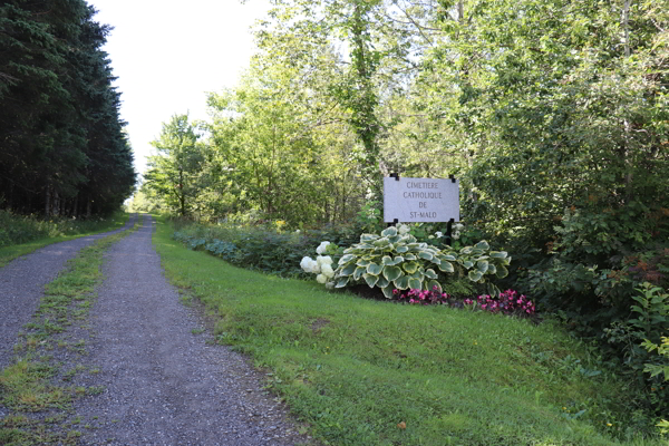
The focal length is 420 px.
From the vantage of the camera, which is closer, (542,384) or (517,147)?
(542,384)

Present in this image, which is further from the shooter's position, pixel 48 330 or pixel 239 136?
pixel 239 136

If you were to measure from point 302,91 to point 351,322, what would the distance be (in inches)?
353

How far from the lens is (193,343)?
14.6 feet

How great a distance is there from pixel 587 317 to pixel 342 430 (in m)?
4.25

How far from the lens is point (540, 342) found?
5133 mm

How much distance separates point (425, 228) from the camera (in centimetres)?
823

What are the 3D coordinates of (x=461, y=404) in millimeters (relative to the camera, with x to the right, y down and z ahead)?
(1014, 1451, 3348)

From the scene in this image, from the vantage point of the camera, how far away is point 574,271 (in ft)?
17.5

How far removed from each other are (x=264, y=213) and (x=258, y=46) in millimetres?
8325

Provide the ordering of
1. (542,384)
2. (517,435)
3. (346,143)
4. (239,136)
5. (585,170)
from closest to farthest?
(517,435) → (542,384) → (585,170) → (346,143) → (239,136)

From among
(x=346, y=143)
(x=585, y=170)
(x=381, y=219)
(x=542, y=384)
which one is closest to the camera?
(x=542, y=384)

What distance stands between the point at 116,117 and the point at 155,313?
23347 mm

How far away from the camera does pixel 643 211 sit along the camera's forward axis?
5.29m

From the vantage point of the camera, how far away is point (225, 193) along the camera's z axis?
24.7 metres

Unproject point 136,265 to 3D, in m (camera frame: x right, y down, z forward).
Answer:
(-4.20, 0.91, 8.87)

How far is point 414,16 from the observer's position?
12.7 meters

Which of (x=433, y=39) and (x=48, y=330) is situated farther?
(x=433, y=39)

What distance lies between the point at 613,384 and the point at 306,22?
1061 cm

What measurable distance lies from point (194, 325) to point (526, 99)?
5.54 meters

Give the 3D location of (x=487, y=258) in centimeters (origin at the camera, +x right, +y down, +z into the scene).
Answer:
(241, 55, 658)

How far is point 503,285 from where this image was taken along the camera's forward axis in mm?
7043

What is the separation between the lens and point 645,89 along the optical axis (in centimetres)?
512
